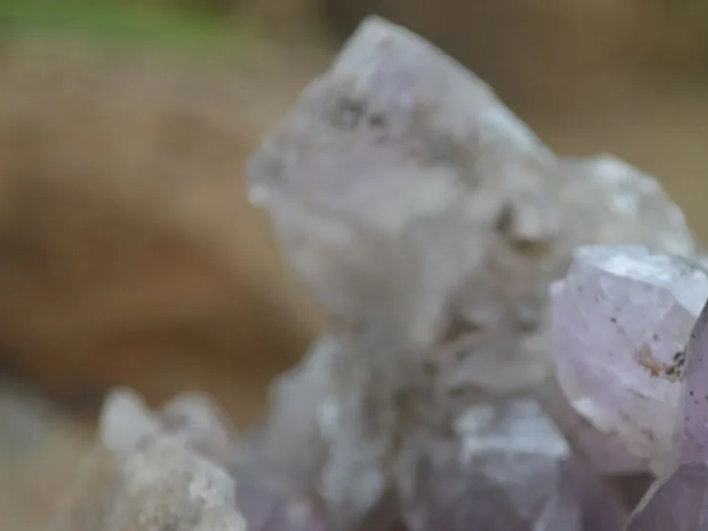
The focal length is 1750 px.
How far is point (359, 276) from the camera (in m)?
0.135
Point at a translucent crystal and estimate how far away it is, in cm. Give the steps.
Location: (438, 209)
Edge pixels: (284, 125), (691, 248)
Size in pixels = √((691 - 284)² + (248 - 125)²) = 425 px
True size ≈ 3.2 cm
Depth = focal length × true size / size in pixels = 1750 × 3.2 / 425 = 13.2 cm
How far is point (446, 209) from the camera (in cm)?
13.1
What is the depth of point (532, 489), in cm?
12.2
